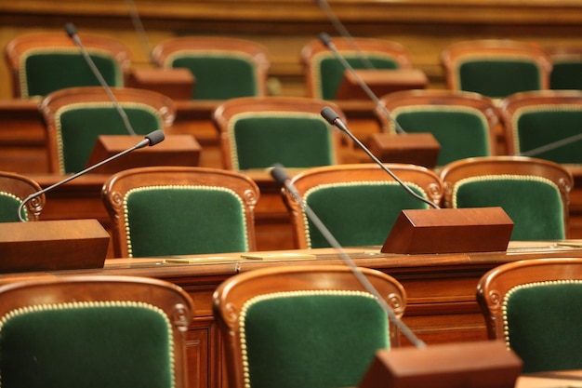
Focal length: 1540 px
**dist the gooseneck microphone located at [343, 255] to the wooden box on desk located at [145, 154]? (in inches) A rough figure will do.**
41 inches

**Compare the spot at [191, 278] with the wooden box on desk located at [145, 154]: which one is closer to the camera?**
The spot at [191, 278]

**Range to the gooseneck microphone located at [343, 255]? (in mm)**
3152 millimeters

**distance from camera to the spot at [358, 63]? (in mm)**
5412 millimeters

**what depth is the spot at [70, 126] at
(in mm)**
4388 millimeters

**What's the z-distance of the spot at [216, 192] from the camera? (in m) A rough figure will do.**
3.79 meters

